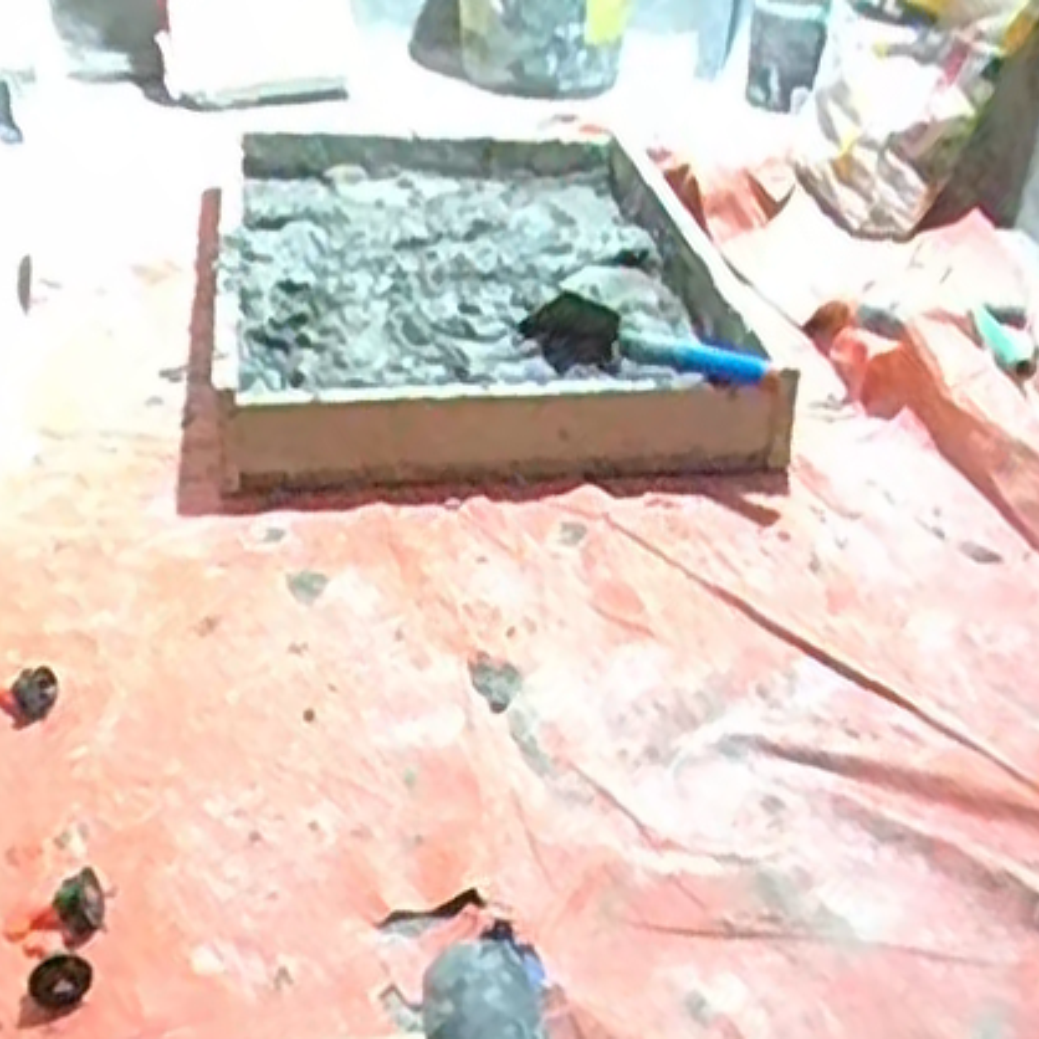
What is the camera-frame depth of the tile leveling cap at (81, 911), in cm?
85.9
